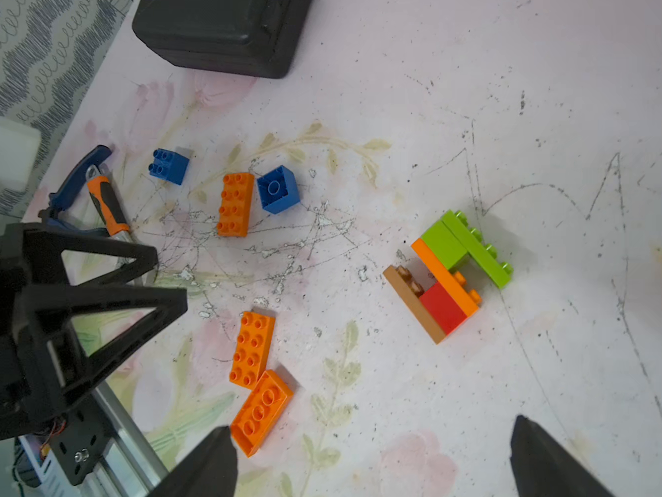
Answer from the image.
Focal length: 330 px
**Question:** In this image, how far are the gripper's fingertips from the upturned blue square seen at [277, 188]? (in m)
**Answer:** Roughly 0.273 metres

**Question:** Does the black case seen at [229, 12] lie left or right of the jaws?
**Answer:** Left

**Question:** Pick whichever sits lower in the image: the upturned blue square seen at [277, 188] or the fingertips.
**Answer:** The fingertips

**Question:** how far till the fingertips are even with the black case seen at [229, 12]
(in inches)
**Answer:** Roughly 12.4 inches

